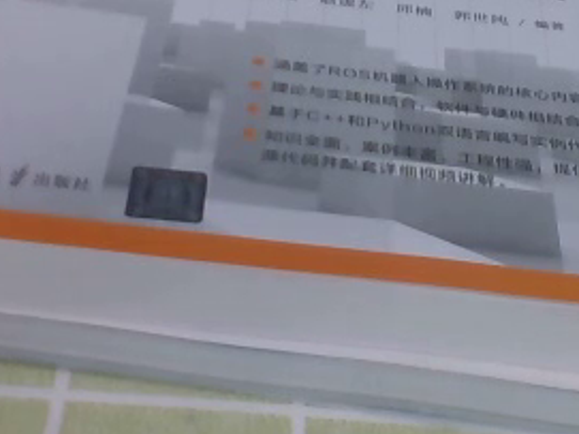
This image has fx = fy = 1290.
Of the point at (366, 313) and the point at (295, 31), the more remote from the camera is the point at (295, 31).
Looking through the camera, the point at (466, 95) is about 30.4cm away.
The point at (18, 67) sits 29.7cm from the camera.
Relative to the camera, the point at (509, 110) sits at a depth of 30.1cm.
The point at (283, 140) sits 28.7cm from the camera.
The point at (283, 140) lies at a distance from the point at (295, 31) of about 4.2cm.
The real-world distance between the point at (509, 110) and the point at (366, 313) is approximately 6.8cm.
